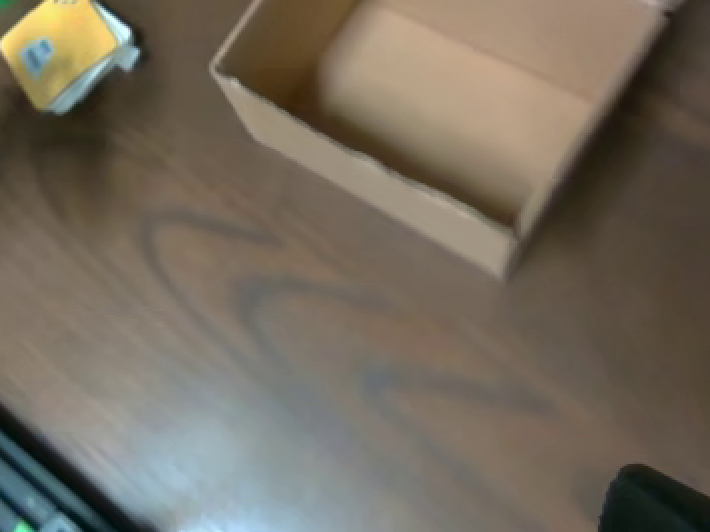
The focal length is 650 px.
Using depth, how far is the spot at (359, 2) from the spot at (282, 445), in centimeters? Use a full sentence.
The real-world distance between the spot at (359, 2) and the spot at (282, 445) is approximately 31.2 cm.
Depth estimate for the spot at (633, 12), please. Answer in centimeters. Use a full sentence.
The camera sees the spot at (633, 12) at a depth of 34.1 cm.
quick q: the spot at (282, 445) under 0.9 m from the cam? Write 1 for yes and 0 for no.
1
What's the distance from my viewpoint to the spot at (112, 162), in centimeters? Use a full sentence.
The distance between the lens and the spot at (112, 162) is 46.0 cm.
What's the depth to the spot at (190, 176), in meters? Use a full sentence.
The spot at (190, 176) is at a depth of 0.450 m.
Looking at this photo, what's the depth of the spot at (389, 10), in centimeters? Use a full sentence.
The spot at (389, 10) sits 46.3 cm from the camera.
